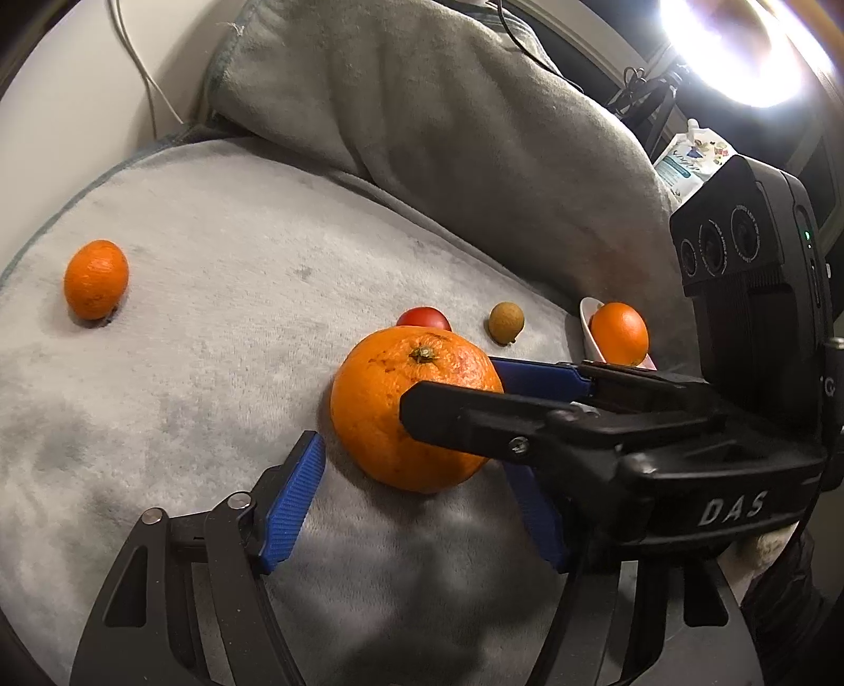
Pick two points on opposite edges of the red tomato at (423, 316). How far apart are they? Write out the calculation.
True size ≈ 2.5 cm
Endpoints: (401, 315), (447, 319)
Size in the image = √((447 - 401)² + (319 - 315)²) = 46 px
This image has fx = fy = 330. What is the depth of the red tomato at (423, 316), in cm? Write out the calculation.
Distance from the camera = focal length × true size / size in the image = 330 × 2.5 / 46 = 17.9 cm
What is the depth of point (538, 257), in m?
0.306
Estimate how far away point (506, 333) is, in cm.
22.7
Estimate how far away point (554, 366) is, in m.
0.144
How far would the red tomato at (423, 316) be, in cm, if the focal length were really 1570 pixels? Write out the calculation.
Distance from the camera = focal length × true size / size in the image = 1570 × 2.5 / 46 = 85.3 cm
